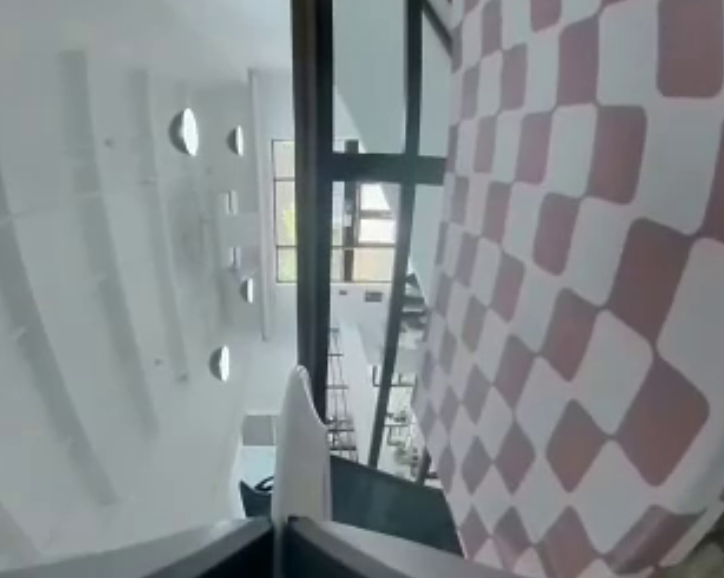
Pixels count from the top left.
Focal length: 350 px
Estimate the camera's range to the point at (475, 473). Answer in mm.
about 547 mm
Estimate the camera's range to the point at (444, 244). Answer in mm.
about 758 mm
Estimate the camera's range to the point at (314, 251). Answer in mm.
about 832 mm
